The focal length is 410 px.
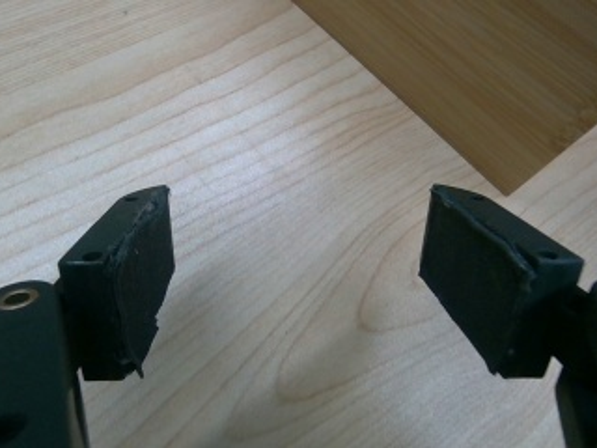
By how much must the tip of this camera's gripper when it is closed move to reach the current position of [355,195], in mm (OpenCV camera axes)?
(21, -5, 26)

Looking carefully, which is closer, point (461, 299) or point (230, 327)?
point (461, 299)

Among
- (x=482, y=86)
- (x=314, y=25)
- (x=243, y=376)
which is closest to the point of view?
(x=243, y=376)

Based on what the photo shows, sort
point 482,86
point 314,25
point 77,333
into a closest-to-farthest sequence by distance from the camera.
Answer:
point 77,333 < point 482,86 < point 314,25

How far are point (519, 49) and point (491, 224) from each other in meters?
0.063

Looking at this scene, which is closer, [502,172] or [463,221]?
[463,221]

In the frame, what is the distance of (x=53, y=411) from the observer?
0.145ft

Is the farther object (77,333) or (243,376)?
(243,376)

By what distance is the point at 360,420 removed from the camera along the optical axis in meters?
0.104

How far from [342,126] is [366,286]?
59mm

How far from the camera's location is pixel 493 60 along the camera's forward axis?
12.0 centimetres

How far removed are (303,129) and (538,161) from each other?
74 millimetres

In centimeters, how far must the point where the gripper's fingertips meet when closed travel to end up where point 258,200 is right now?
2.2

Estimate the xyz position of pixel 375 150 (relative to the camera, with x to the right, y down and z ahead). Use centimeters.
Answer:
(2.7, -2.6, 14.3)

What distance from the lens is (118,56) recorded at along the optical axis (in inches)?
5.70

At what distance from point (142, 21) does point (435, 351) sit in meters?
0.157

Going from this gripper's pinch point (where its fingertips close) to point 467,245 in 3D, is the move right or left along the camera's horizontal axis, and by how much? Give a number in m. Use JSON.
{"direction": "right", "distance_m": 0.036}

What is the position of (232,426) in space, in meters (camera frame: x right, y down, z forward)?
(-0.016, 0.050, 0.098)

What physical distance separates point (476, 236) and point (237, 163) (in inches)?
3.09

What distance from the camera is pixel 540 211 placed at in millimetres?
142

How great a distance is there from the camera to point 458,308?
3.37 inches

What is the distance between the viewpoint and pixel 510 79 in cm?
11.9

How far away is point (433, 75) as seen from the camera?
138 millimetres

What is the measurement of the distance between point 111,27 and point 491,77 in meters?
0.136

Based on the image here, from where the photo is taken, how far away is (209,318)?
10.9cm

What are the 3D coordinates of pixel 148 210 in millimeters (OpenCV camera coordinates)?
(-31, -3, 82)

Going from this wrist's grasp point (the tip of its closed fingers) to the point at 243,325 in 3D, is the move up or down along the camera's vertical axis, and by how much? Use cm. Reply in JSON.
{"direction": "down", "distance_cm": 3.2}
